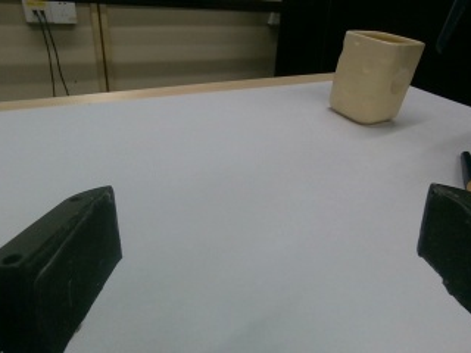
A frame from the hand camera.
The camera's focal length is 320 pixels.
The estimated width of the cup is 10 cm.
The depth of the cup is 40 cm.
